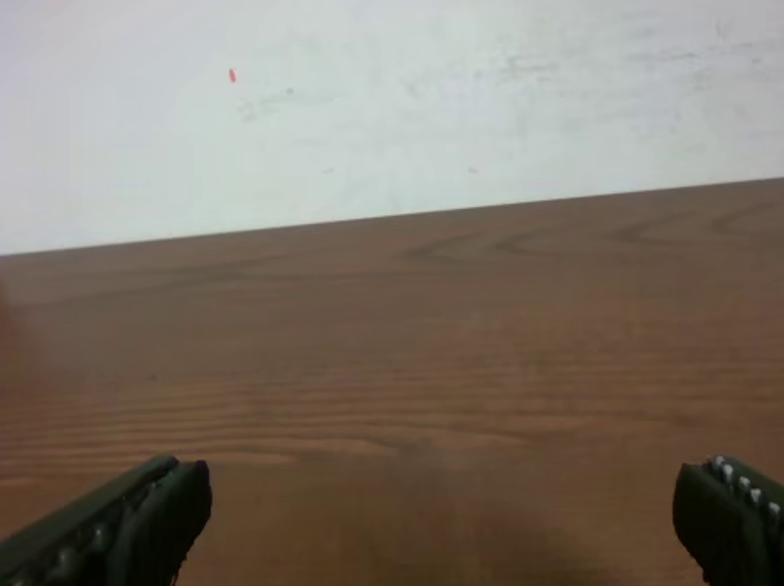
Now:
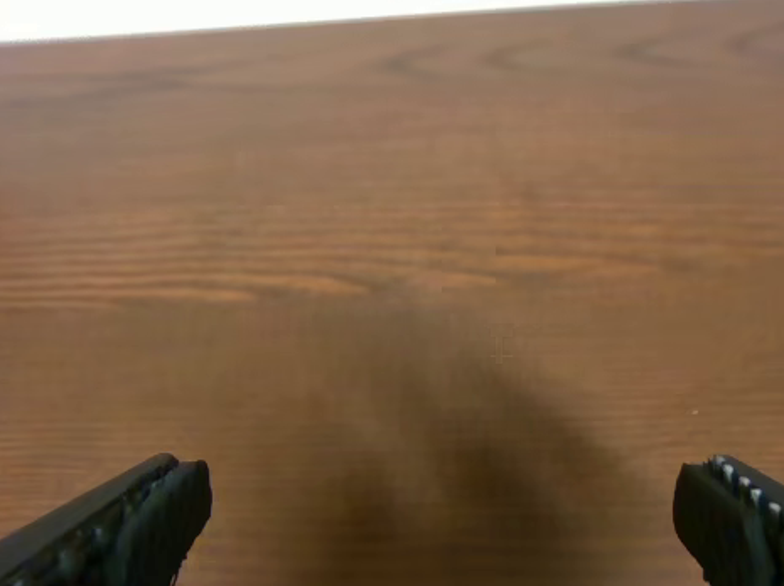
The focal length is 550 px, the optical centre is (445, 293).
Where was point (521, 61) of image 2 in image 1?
[530, 247]
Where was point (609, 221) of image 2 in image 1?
[616, 382]
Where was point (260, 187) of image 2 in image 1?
[304, 361]
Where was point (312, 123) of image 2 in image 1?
[350, 305]
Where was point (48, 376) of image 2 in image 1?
hidden
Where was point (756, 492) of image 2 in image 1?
on the gripper
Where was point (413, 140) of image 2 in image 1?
[438, 317]
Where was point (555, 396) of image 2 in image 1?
[576, 549]
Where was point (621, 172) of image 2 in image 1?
[624, 338]
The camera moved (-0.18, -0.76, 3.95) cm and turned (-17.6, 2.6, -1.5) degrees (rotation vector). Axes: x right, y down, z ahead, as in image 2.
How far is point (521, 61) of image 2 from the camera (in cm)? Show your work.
Same point in image 1: (530, 247)
Lens distortion: small
Corrected for the turn = (530, 247) rotated by (17.6, -2.6, 1.5) degrees = (514, 70)
Parallax in y = 70 − 61 = 9 px, too small to triangulate
Depth by eye ≈ 45.3 cm
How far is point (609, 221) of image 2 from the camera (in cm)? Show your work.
Same point in image 1: (616, 382)
Lens distortion: small
Corrected for the turn = (616, 382) rotated by (17.6, -2.6, 1.5) degrees = (588, 216)
Parallax in x = 588 − 609 = -21 px
Pixels from centre = 588 − 445 = 143 px
Depth = (focal length × move right − pixels from centre × move ahead) ÷ parallax = (550 × (-0.18) − 143 × 3.95) ÷ (-21) = (-99 − 564.85) ÷ (-21) = -663.85 ÷ (-21) = 31.6 cm
